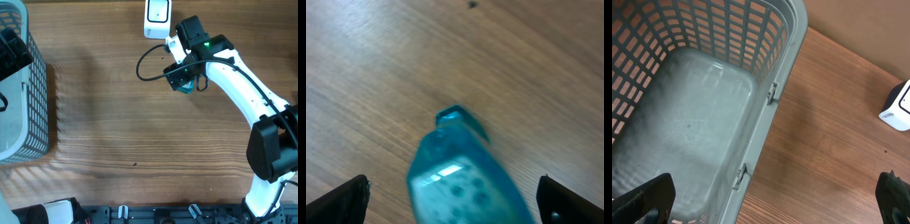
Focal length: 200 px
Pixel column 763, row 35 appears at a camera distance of 0.37 meters.
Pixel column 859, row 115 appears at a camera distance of 0.56 meters.
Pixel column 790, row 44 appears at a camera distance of 0.26 meters.
